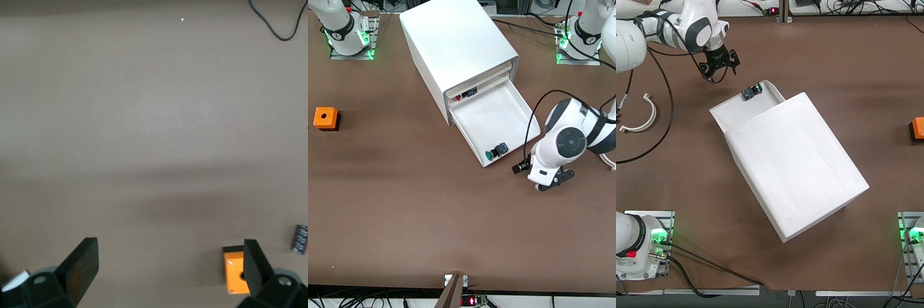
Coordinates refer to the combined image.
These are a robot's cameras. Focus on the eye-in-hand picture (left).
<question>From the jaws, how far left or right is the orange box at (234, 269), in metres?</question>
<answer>0.109 m to the right, roughly.</answer>
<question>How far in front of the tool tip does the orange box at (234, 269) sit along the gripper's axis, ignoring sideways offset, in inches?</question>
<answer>Still 13.2 in.</answer>
